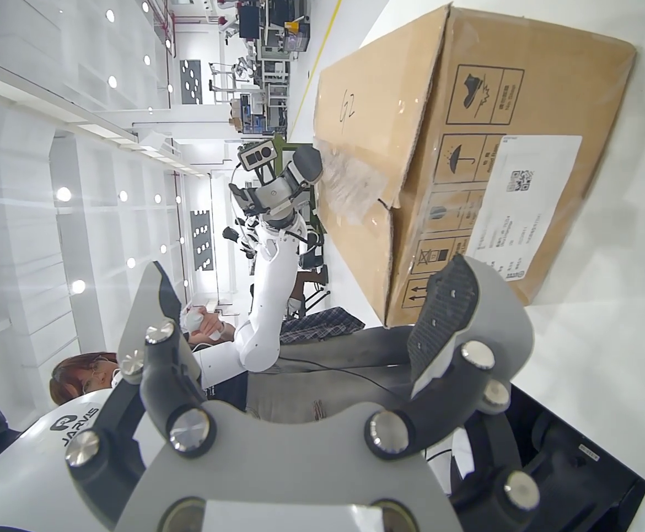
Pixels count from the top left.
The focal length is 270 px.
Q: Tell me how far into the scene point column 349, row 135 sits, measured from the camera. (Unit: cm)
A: It's 27.2 cm away.
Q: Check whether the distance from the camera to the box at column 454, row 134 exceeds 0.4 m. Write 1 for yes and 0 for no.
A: 0
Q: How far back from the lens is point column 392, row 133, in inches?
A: Close to 7.4 in.
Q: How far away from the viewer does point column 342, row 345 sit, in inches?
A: It's about 37.2 in away.
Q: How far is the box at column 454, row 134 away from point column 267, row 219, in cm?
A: Approximately 32.5 cm.
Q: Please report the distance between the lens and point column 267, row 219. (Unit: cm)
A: Close to 43.2 cm.
